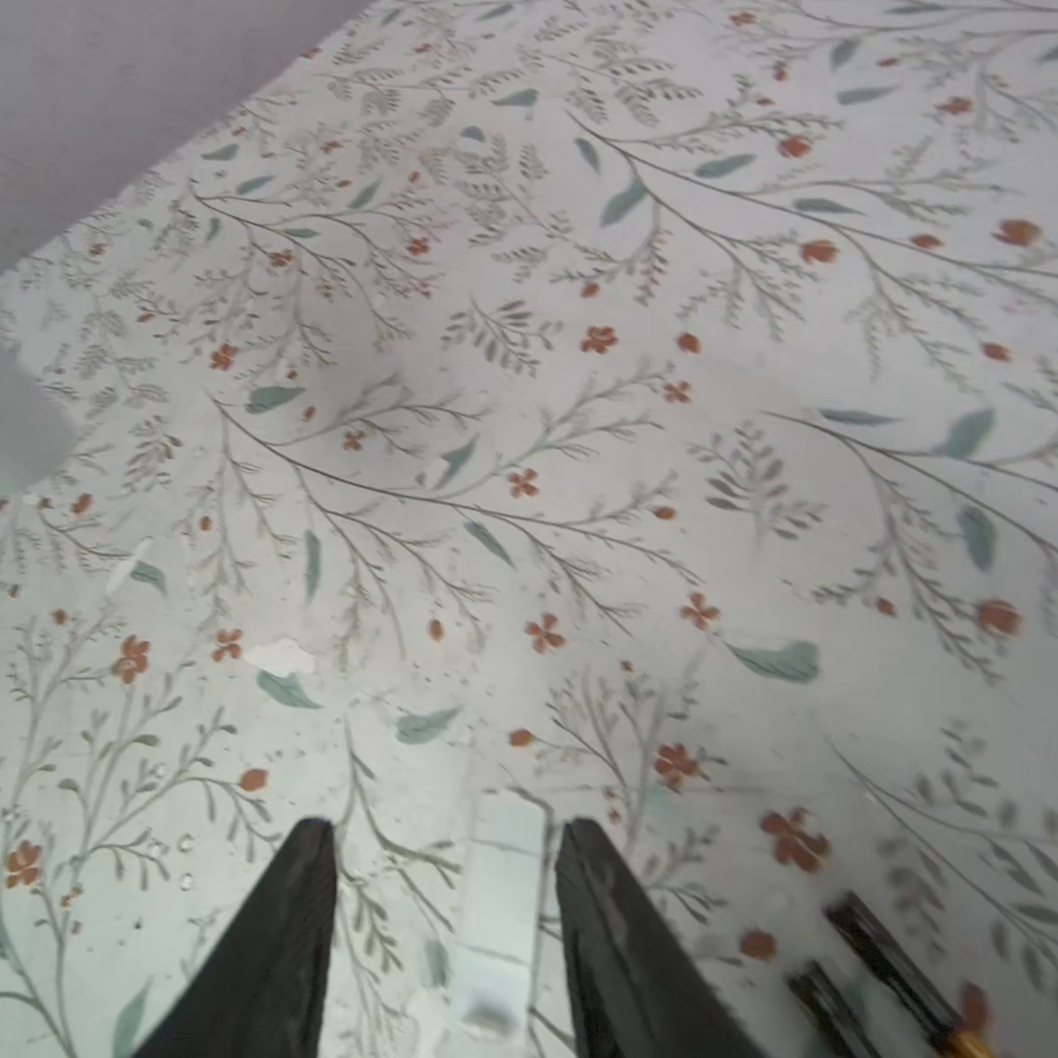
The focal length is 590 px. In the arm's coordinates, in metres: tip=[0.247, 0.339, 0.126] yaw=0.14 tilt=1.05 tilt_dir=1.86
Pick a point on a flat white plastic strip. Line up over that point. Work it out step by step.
Flat white plastic strip: pixel (500, 897)
Going straight down, the gripper lands at: (532, 881)
Gap right in the picture ≈ -0.011 m
Gap up in the picture ≈ -0.004 m
Picture right, in the arm's axes = (cos(yaw), sin(yaw)) = (cos(0.14), sin(0.14)) = (0.990, 0.140)
Picture up, in the arm's axes = (-sin(yaw), cos(yaw)) = (-0.140, 0.990)
Move = gap right · picture right + gap up · picture up = -0.011 · (0.990, 0.140) + (-0.004) · (-0.140, 0.990) = (-0.010, -0.005) m
New position = tip + move = (0.247, 0.339) + (-0.010, -0.005) = (0.237, 0.334) m
Distance to move = √((-0.010)² + (-0.005)²) = 0.011 m
Already lined up (within 0.02 m)? 0.011 < 0.02, so yes
